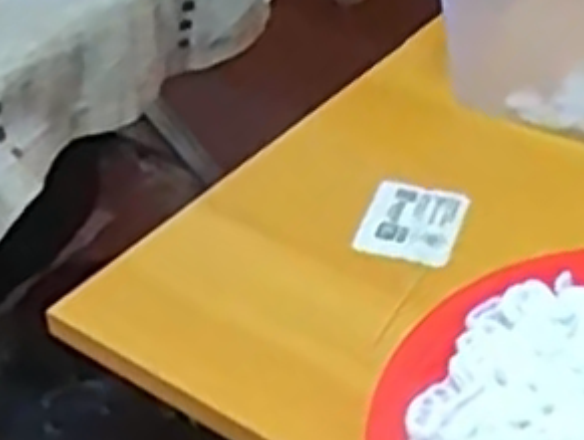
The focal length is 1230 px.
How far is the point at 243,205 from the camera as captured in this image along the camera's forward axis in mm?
641

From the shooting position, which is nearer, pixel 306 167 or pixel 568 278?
pixel 568 278

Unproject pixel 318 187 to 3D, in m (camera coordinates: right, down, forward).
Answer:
(0.014, -0.018, 0.678)

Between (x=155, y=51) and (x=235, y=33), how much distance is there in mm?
87

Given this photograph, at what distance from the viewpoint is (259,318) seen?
1.951 ft

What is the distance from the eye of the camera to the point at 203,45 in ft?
2.895

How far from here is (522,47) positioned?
2.170ft

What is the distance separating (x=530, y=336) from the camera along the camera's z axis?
1.650 ft

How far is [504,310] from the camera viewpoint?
0.521 m

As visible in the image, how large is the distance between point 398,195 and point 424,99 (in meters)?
0.107

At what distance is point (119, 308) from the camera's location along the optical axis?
0.589 metres

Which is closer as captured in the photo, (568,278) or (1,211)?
(568,278)

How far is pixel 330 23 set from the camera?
50.18 inches

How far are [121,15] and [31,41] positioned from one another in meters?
0.072

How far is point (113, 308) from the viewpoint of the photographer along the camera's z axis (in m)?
0.588

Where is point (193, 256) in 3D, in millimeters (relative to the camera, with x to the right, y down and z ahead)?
(-47, 17, 602)

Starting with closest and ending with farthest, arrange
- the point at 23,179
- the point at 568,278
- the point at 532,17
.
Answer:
the point at 568,278 < the point at 532,17 < the point at 23,179

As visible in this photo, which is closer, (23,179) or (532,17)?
(532,17)

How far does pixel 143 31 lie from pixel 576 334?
417 mm

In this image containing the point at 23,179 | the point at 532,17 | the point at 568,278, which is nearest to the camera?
the point at 568,278

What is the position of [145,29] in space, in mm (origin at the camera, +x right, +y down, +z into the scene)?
(-97, -127, 820)

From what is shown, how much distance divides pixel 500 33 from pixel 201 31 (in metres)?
0.280

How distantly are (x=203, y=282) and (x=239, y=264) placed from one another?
2.0 cm
